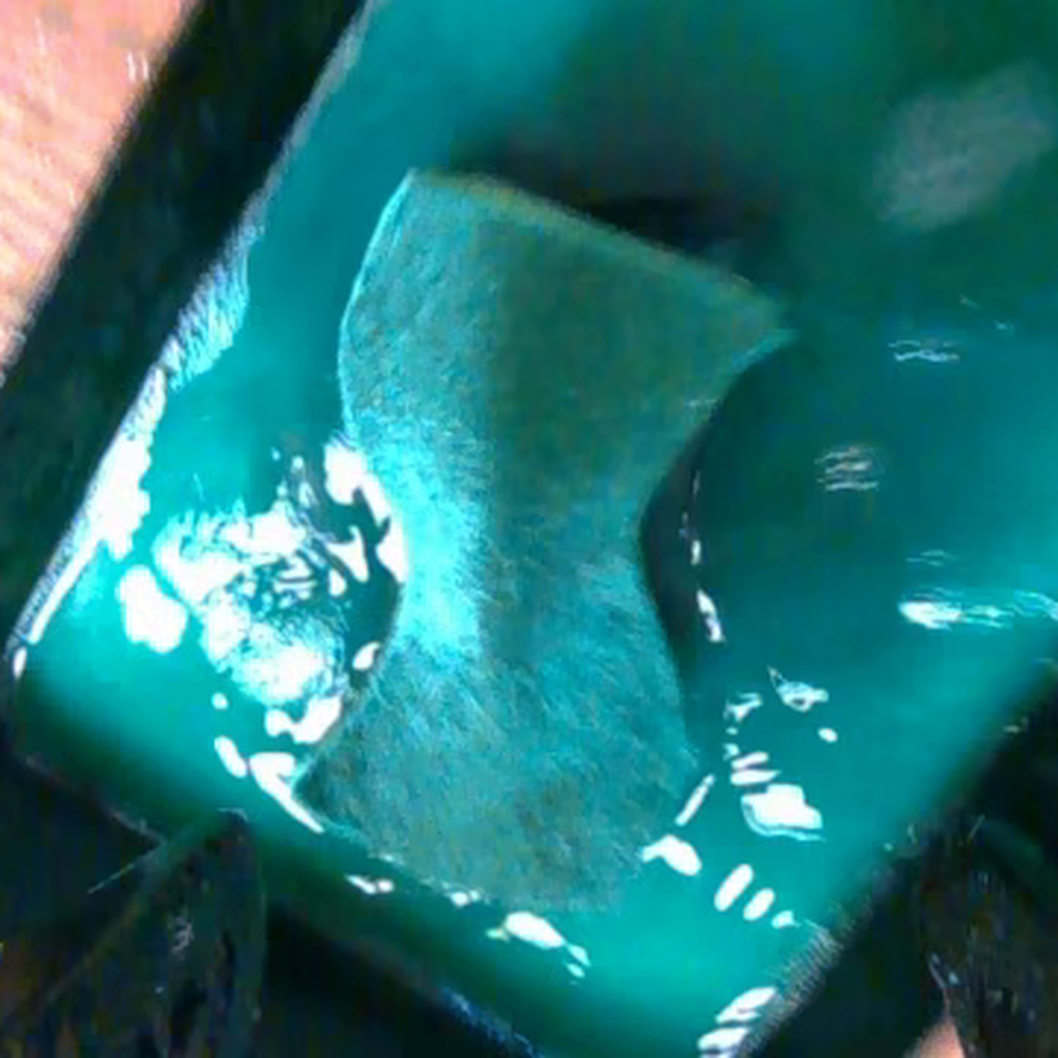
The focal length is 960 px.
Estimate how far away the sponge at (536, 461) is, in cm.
16.5
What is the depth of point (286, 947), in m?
0.199
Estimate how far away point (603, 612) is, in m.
0.165
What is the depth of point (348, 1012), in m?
0.197
